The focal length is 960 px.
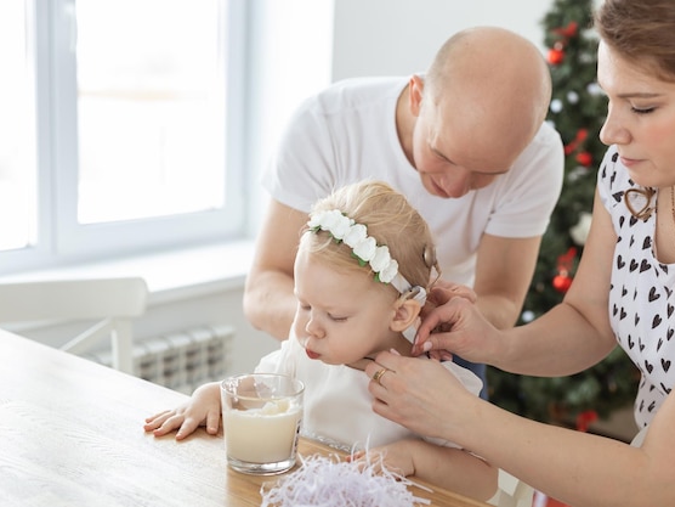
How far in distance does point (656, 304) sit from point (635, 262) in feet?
0.30

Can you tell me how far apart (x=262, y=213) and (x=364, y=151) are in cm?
176

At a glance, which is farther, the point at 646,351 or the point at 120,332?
the point at 120,332

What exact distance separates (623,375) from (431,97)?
6.43 feet

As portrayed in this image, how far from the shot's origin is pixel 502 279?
2.16 metres

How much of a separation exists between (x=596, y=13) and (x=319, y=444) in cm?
76

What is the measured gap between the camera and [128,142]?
11.4 ft

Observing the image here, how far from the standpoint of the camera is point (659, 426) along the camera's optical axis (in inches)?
52.8

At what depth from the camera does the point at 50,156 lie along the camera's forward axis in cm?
312

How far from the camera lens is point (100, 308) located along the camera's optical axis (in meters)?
2.18

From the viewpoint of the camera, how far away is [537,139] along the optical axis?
2123mm

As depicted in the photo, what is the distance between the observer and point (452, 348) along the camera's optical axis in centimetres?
163

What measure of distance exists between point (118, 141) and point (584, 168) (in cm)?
167

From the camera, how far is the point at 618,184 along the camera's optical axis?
174cm

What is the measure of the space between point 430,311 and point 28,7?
2.00 metres

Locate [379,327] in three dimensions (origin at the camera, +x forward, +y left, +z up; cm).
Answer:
(149, -6, -11)

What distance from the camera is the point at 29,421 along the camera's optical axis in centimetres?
143

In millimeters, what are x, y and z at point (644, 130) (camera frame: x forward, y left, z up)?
(1402, -446, 178)

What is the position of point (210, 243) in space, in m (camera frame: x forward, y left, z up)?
(3.77, 0.50, 0.04)

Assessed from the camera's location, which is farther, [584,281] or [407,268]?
[584,281]

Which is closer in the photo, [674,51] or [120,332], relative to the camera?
[674,51]

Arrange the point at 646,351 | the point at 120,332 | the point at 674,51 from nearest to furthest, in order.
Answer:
1. the point at 674,51
2. the point at 646,351
3. the point at 120,332

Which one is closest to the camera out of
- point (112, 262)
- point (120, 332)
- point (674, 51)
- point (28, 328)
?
point (674, 51)
